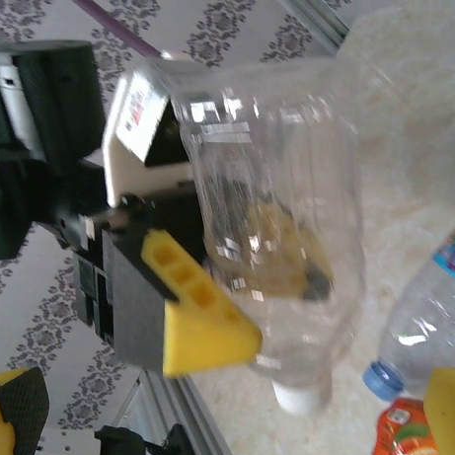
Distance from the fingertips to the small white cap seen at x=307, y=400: 4.1 inches.
